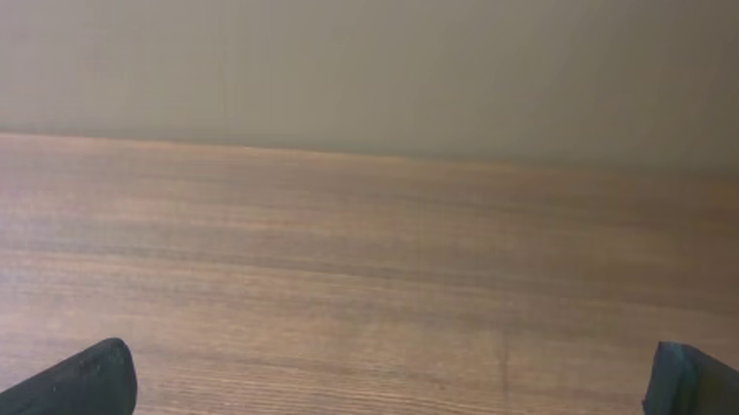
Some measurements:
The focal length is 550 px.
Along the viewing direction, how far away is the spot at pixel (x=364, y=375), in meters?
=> 0.343 m
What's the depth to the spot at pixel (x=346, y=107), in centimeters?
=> 62.1 cm
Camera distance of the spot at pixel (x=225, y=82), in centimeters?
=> 62.1 cm
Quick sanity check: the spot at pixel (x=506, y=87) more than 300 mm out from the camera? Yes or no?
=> yes
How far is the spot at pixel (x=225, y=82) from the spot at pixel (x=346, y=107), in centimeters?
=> 14.0 cm
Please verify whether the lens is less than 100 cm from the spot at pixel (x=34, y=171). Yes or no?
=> yes
